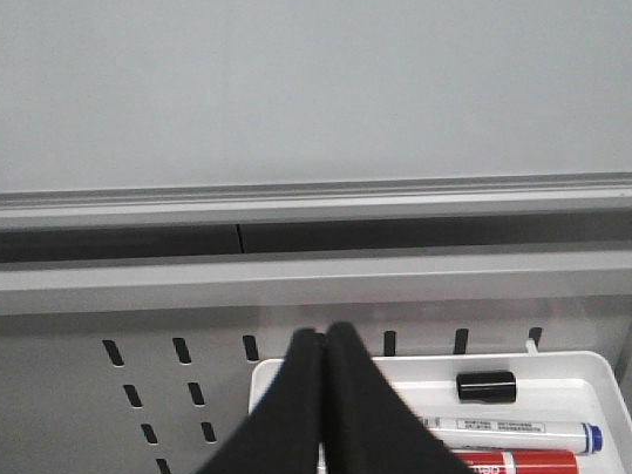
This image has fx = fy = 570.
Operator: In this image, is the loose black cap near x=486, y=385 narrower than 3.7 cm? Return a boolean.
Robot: True
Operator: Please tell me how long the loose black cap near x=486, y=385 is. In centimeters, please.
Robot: 3.3 cm
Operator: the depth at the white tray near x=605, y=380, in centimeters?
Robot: 31.5 cm
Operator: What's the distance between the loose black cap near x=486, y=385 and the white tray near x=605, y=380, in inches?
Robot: 2.5 in
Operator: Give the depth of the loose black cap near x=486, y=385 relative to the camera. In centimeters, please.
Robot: 32.8 cm
